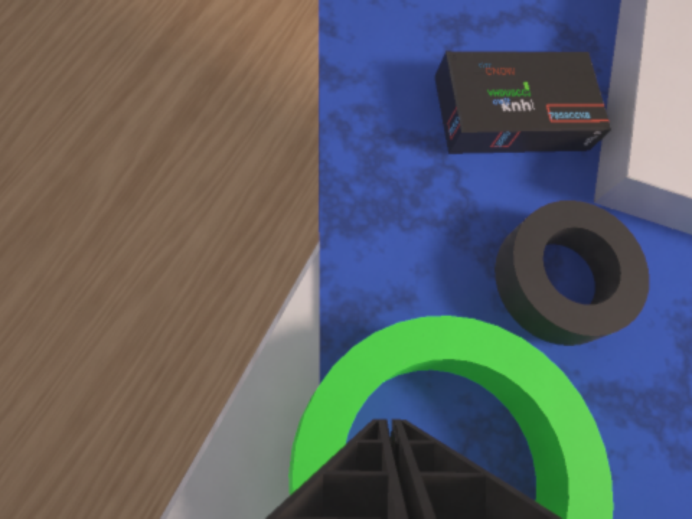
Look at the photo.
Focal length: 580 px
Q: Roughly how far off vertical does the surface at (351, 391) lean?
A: 90 degrees.
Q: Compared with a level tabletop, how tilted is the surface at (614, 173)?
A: 90 degrees.
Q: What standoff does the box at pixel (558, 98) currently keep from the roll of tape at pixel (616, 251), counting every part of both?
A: 3.2 centimetres.
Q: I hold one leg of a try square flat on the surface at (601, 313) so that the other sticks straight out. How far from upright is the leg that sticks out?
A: 0 degrees.
